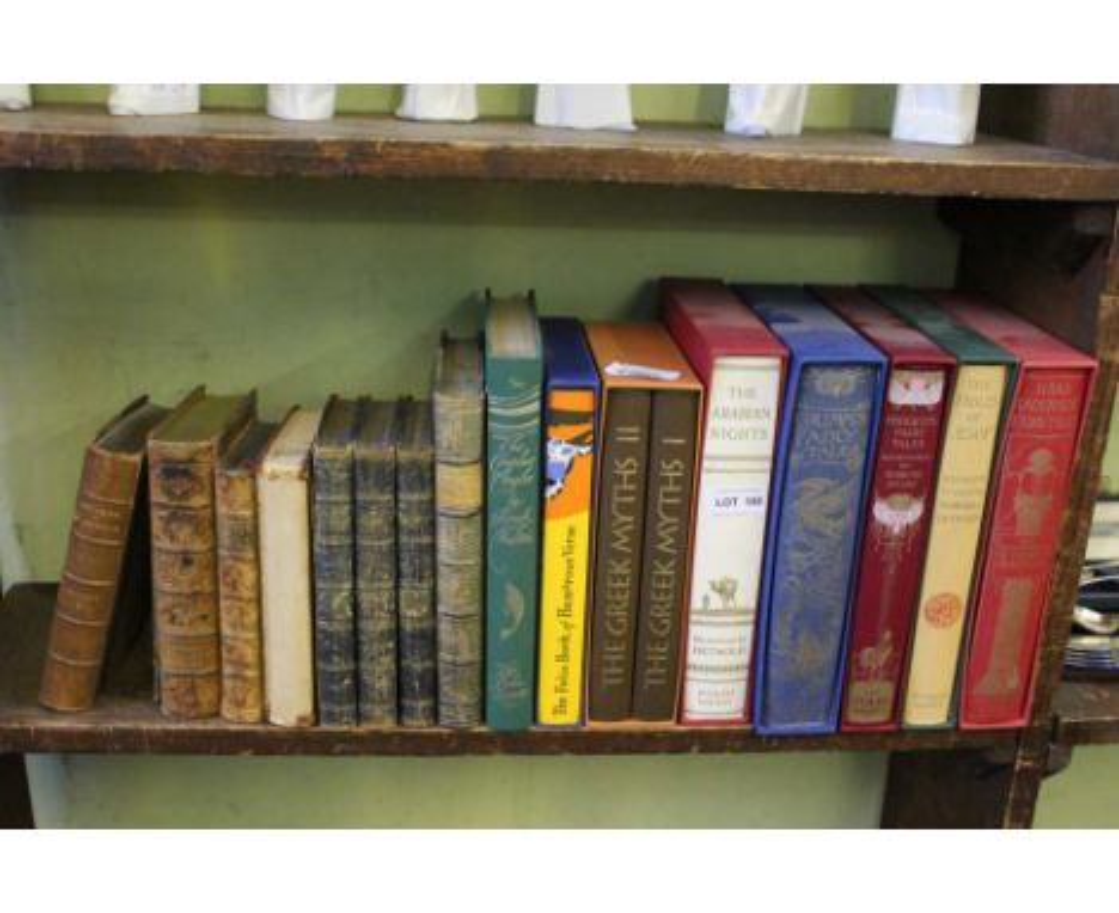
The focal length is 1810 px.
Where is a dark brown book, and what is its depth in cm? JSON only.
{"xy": [190, 548], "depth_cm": 118.4}
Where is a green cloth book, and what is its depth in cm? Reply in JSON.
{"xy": [510, 510], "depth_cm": 117.3}
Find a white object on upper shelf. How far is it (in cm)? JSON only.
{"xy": [584, 106], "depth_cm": 120.2}
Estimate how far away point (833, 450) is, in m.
1.176
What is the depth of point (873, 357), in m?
1.160
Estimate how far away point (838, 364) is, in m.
1.158
